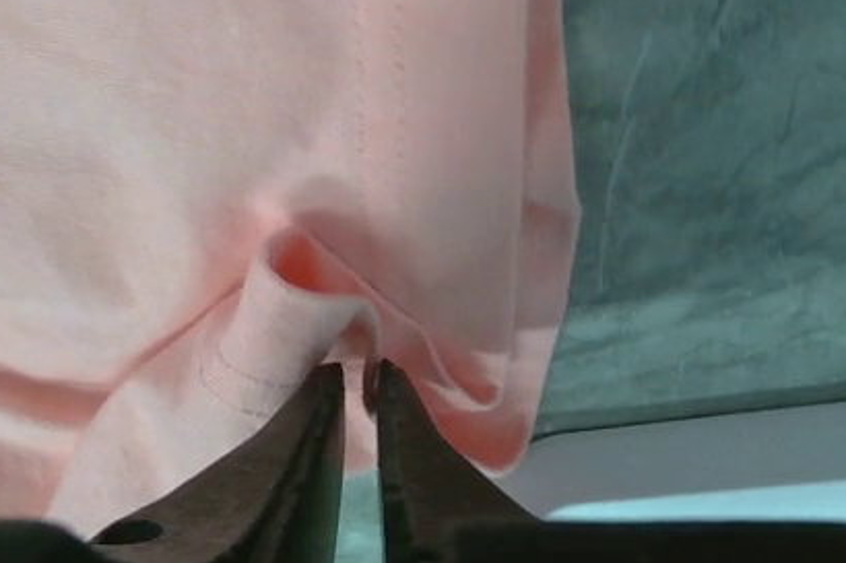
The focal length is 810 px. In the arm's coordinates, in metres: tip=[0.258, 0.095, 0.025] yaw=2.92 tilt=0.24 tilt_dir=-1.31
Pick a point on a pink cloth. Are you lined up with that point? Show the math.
Pink cloth: at (131, 108)
Going straight down, the gripper lands at: (360, 378)
Error right in the picture: about -0.035 m
Error up in the picture: about 0.051 m
Picture right, in the arm's axes = (cos(yaw), sin(yaw)) = (cos(2.92), sin(2.92)) = (-0.976, 0.220)
Picture up, in the arm's axes = (-sin(yaw), cos(yaw)) = (-0.220, -0.976)
Move = error right * picture right + error up * picture up = -0.035 * (-0.976, 0.220) + 0.051 * (-0.220, -0.976) = (0.023, -0.057) m
Goal = tip + move = (0.258, 0.095) + (0.023, -0.057) = (0.281, 0.038) m
Distance to move = sqrt(0.023^2 + (-0.057)^2) = 0.061 m
Lined up (within 0.02 m)? 0.061 >= 0.02, so no
